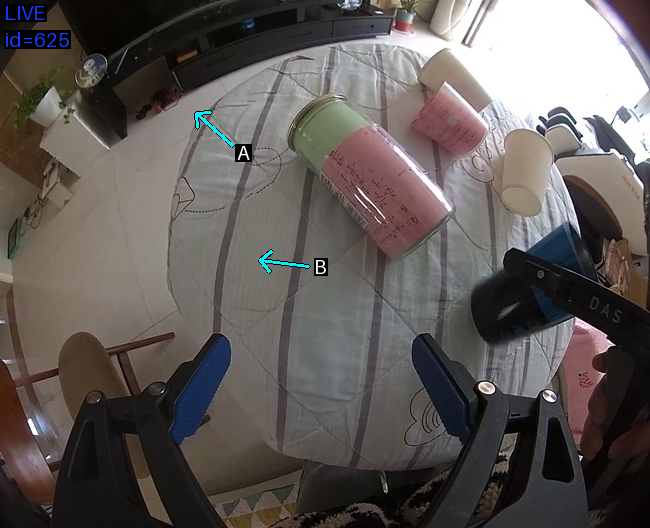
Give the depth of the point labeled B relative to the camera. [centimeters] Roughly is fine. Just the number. 20
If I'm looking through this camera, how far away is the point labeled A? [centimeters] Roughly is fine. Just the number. 107
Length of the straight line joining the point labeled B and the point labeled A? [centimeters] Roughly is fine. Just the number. 136
